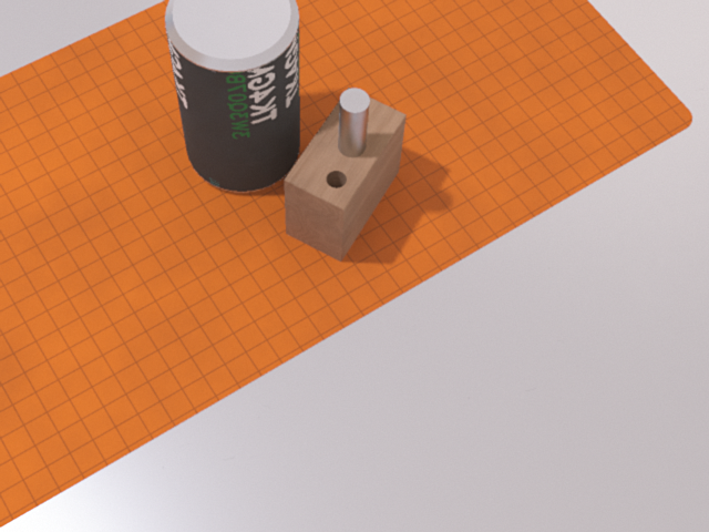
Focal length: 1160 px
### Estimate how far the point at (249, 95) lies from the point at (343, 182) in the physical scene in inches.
~3 inches

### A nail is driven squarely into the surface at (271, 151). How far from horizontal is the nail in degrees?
~0°

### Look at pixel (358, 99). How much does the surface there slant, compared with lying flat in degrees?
~0°

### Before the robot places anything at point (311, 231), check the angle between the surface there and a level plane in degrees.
~90°

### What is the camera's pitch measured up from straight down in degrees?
~27°

